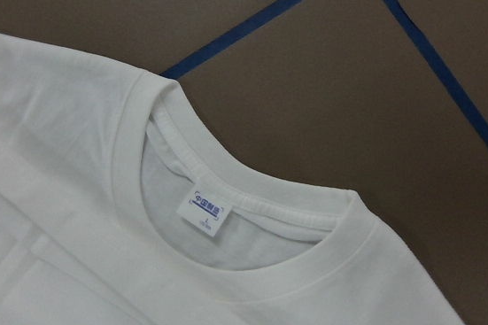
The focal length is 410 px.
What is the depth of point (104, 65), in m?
0.29
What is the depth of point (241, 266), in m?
0.27
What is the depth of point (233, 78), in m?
0.29
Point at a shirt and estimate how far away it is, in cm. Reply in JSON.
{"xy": [107, 186], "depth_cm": 27.9}
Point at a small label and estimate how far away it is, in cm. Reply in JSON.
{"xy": [201, 208], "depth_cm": 27.5}
